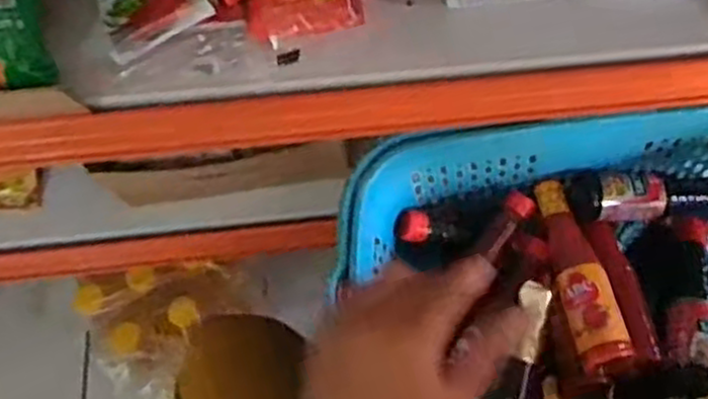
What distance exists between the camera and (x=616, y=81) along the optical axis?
49.3cm

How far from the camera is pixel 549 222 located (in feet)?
1.993

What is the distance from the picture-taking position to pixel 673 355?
0.555m

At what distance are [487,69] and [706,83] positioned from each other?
6.02 inches

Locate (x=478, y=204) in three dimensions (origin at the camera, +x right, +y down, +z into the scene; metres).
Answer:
(0.114, 0.004, 0.670)

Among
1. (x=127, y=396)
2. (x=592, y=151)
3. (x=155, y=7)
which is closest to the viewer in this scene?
(x=155, y=7)

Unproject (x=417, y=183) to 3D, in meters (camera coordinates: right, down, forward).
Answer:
(0.052, -0.013, 0.599)

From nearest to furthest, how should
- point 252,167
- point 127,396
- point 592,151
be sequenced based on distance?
point 592,151, point 252,167, point 127,396

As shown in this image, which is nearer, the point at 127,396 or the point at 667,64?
the point at 667,64

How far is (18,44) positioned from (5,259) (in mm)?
365

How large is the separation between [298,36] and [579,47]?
0.181 m

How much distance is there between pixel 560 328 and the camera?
0.581m

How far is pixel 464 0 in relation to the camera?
0.468 m

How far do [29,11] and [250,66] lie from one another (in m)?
0.128

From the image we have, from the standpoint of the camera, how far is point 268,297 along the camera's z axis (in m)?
1.084

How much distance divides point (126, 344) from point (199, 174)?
341 mm

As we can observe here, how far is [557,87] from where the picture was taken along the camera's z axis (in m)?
0.498

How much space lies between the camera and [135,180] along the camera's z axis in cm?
69.1

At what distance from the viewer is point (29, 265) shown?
31.18 inches

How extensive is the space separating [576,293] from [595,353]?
47 mm

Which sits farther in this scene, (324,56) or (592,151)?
(592,151)

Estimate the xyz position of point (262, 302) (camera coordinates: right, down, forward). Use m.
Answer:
(-0.115, 0.138, 1.077)
